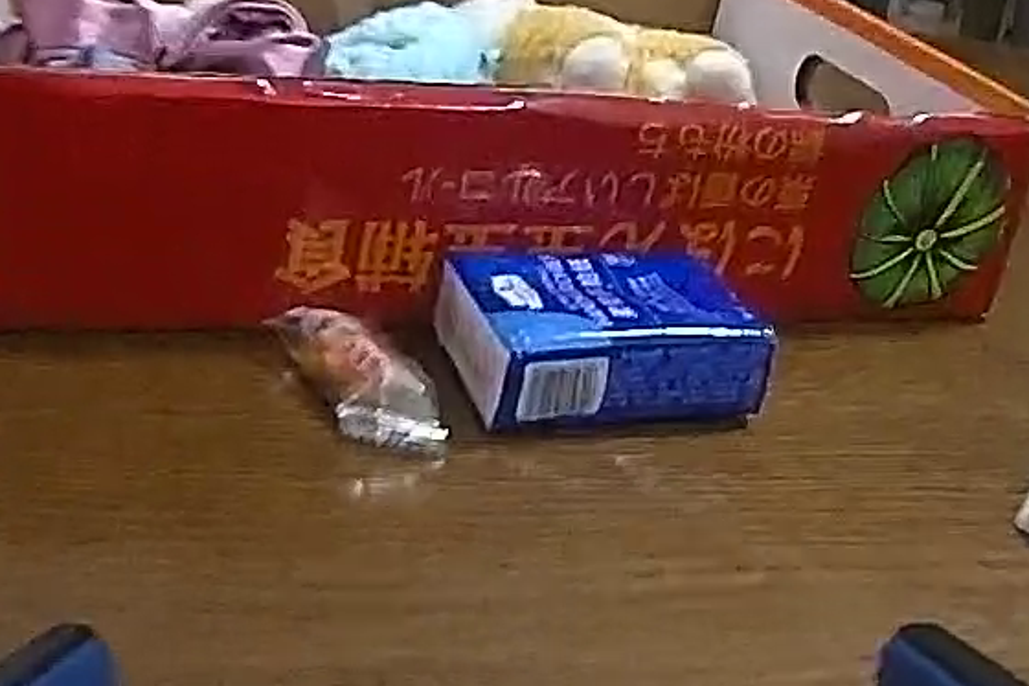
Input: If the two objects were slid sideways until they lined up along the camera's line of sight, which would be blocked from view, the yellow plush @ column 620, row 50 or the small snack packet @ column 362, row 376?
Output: the yellow plush
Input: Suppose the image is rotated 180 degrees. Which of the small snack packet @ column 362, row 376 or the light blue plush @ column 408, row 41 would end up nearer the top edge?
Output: the small snack packet
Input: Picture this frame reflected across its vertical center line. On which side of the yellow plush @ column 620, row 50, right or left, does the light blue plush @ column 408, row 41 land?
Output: right
